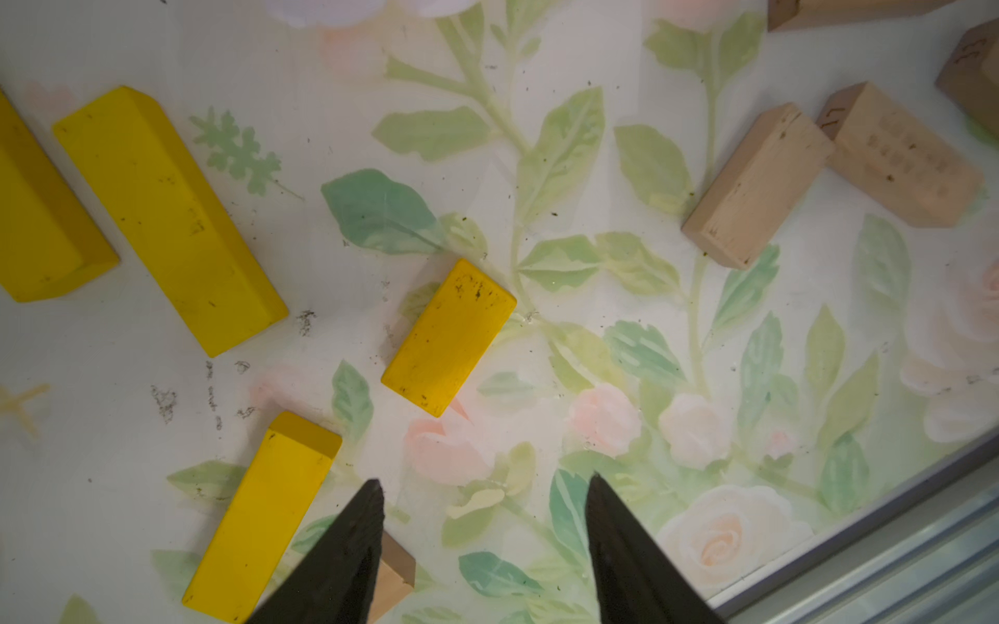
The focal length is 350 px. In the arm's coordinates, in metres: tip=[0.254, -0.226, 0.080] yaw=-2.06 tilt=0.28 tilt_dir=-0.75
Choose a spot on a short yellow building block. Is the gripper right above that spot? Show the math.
Short yellow building block: at (459, 323)
Going straight down, the gripper lands at: (477, 383)
Offset right in the picture ~ -0.008 m
Offset up in the picture ~ 0.031 m
Picture right, in the arm's axes = (cos(yaw), sin(yaw)) = (cos(-2.06), sin(-2.06)) = (-0.470, -0.883)
Picture up, in the arm's axes = (-sin(yaw), cos(yaw)) = (0.883, -0.470)
Move = offset right * picture right + offset up * picture up = -0.008 * (-0.470, -0.883) + 0.031 * (0.883, -0.470) = (0.031, -0.008) m
Goal = tip + move = (0.254, -0.226) + (0.031, -0.008) = (0.285, -0.234) m
Distance to move = sqrt(0.031**2 + (-0.008)**2) = 0.032 m
Lined up (within 0.02 m)? 0.032 >= 0.02, so no
